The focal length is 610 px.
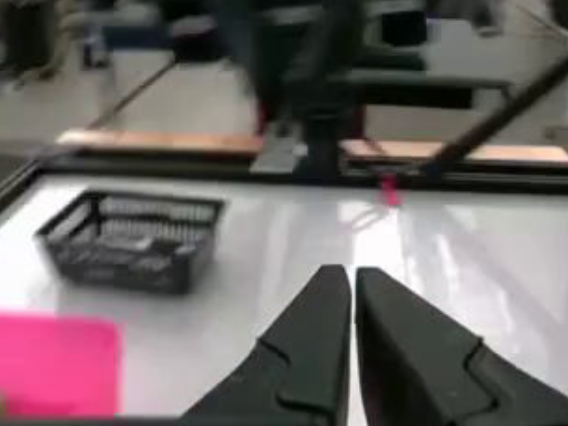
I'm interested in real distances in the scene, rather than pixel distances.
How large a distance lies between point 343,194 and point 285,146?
0.13 meters

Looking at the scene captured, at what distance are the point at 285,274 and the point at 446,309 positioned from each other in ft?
0.50

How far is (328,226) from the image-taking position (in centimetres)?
67.1

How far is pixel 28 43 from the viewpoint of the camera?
4210mm

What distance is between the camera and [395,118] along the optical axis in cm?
104.9

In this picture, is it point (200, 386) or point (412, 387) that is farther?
point (200, 386)

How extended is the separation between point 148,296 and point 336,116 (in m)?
0.32

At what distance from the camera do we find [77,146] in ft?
2.77

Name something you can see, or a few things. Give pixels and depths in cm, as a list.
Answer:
- black bin (125, 261): 54.1 cm

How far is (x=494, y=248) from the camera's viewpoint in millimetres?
628

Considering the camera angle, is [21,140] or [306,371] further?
[21,140]

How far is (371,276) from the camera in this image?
102mm

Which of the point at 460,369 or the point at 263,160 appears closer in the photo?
the point at 460,369

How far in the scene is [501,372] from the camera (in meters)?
0.07

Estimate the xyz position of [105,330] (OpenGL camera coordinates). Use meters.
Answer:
(-0.119, -0.078, -0.411)

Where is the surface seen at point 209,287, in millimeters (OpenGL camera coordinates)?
(-69, -69, -568)

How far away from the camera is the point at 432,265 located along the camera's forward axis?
1.965 ft
